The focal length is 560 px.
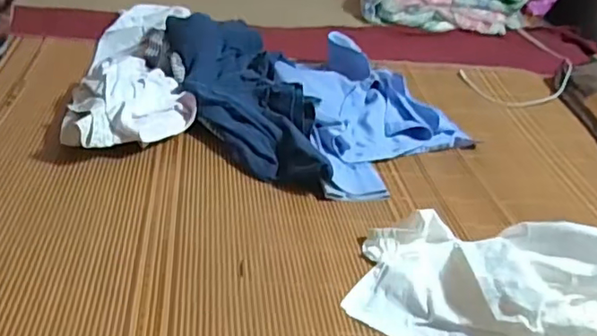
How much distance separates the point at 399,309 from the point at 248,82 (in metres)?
0.500

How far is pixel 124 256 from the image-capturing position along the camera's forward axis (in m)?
0.667

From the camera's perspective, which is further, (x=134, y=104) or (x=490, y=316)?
(x=134, y=104)

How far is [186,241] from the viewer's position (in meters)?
0.709

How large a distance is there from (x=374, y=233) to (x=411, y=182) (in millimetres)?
188

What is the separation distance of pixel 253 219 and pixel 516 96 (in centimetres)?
73.1

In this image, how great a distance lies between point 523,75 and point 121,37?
0.887 metres

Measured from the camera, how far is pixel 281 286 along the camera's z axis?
2.185 ft

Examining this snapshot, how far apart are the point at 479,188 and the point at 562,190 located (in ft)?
0.493

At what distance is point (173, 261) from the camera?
0.675 metres

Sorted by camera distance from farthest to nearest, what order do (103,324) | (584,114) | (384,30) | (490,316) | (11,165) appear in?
(384,30), (584,114), (11,165), (490,316), (103,324)

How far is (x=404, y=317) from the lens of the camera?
0.663 metres

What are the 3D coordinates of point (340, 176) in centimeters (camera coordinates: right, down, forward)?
(6.4, 1.4, 88.8)

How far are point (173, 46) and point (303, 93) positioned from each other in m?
0.276

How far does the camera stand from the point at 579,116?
1.191 metres

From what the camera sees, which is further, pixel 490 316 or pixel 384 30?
pixel 384 30

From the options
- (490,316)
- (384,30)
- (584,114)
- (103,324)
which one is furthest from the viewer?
(384,30)

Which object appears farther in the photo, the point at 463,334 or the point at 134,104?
the point at 134,104

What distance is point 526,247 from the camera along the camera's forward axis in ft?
2.197

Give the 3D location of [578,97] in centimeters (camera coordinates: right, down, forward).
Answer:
(57.4, -14.7, 121.6)

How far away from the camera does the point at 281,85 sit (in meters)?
0.971

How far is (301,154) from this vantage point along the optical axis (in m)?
0.830

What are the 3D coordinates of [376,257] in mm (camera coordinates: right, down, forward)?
(99, 114, 736)
